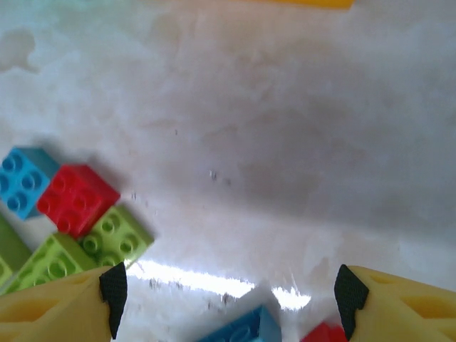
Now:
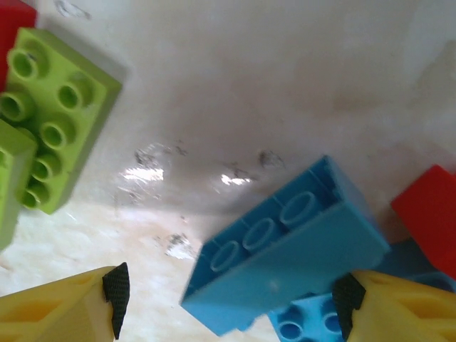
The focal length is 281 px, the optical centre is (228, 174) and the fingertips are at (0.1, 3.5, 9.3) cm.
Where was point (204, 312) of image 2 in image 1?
out of view
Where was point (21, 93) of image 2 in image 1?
[98, 238]
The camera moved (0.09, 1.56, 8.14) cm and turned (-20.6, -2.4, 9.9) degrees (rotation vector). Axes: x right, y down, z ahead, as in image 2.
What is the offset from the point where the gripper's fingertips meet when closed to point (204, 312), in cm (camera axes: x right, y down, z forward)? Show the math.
Same point in image 1: out of view, so can't triangulate
Depth by eye ≈ 9.7 cm
Right of the camera = (x - centre x) × depth / focal length = (204 - 228) × 9.7 / 281 = -0.8 cm
Down from the camera = (y - centre y) × depth / focal length = (312 - 174) × 9.7 / 281 = 4.8 cm
Offset = (right, down, depth) - fingertips = (-0.8, 4.8, 9.7) - (0.1, 3.5, 9.3) = (-0.9, 1.3, 0.4) cm
Between the fingers? maybe
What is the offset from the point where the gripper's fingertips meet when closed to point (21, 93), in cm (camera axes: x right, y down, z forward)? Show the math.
Same point in image 1: (98, 238)
Lens distortion: small
With the camera's turn undone = (98, 238) rotated by (20.6, 2.4, -9.9) degrees = (119, 155)
Parallax in x = 119 - 21 = 98 px
Pixels from centre = 119 - 228 = -109 px
Depth = (focal length × move right - pixels from centre × move ahead) / parallax = (281 × 0.09 - (-109) × 8.14) / 98 = (25.29 - (-887.26)) / 98 = 912.55 / 98 = 9.3 cm
Right of the camera = (x - centre x) × depth / focal length = (21 - 228) × 9.3 / 281 = -6.9 cm
Down from the camera = (y - centre y) × depth / focal length = (93 - 174) × 9.3 / 281 = -2.7 cm
Offset = (right, down, depth) - fingertips = (-6.9, -2.7, 9.3) - (0.1, 3.5, 9.3) = (-7.0, -6.2, 0.0) cm
Between the fingers? no
